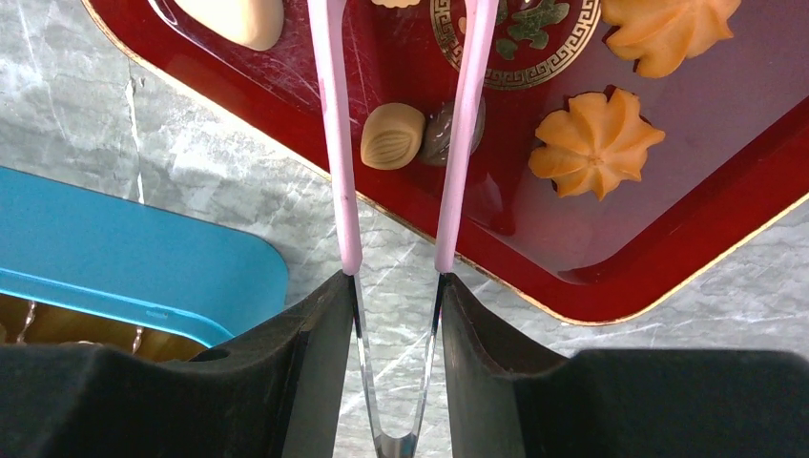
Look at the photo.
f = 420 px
Question: Judged from the camera's view, is the sentence 'the cookies near x=592, y=145 is not on the gripper's left' false or true?
Answer: true

Question: Would the cookies near x=592, y=145 get closer to the centre if the camera's view shifted right?
Answer: yes

